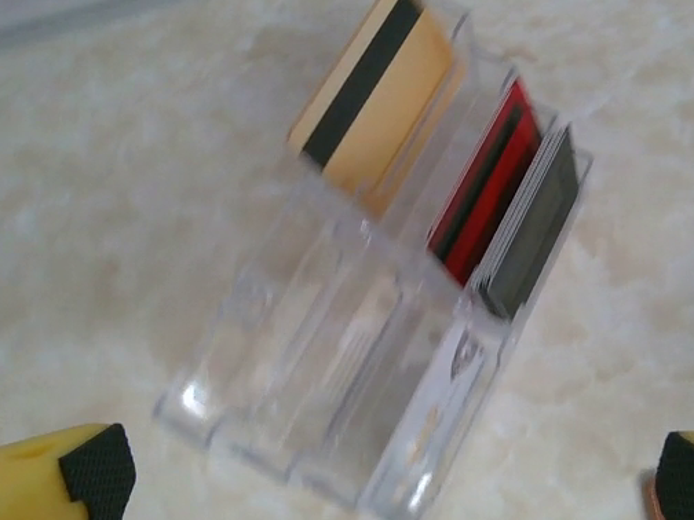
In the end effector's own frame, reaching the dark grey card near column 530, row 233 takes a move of 6.4 cm right, 3.0 cm down and 16.6 cm forward.
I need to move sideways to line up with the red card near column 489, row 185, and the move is 4.3 cm right.
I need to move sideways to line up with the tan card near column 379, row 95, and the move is 0.6 cm left.
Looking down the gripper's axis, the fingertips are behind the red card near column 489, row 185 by 16.5 cm.
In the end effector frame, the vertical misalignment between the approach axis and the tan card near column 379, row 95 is 3.4 cm up.
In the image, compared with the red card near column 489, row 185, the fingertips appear lower.
